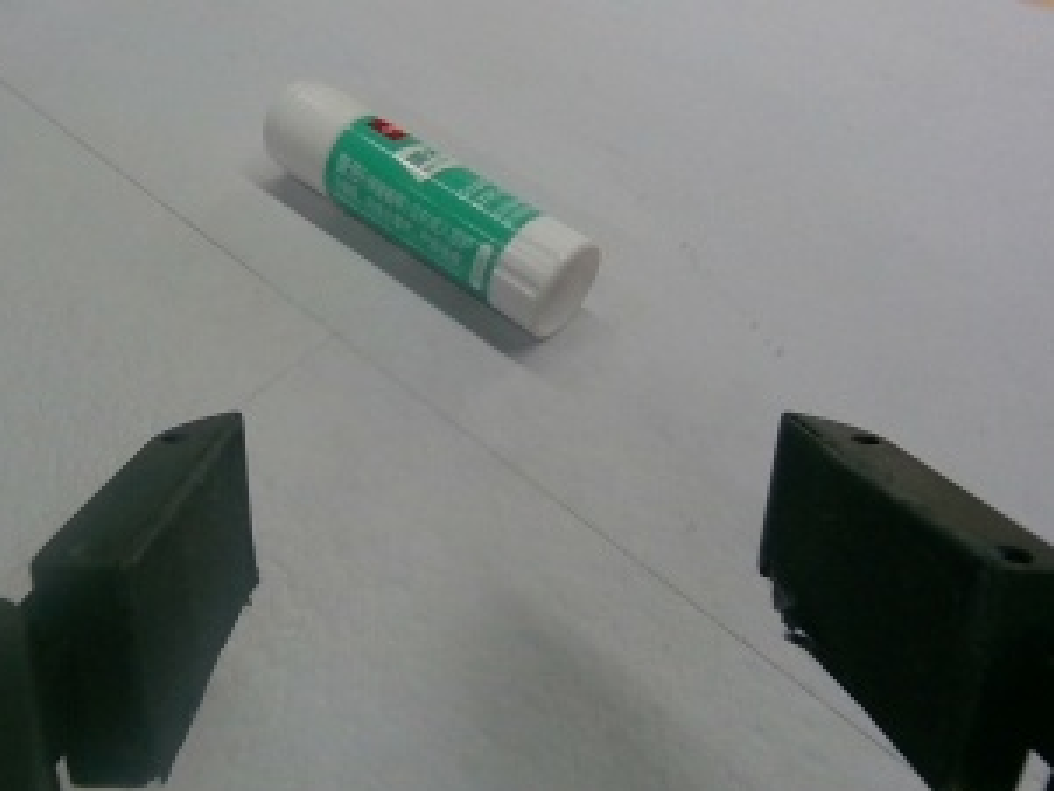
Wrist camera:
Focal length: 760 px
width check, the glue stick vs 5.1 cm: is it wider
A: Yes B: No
B
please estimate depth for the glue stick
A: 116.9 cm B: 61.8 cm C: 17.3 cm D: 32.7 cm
C
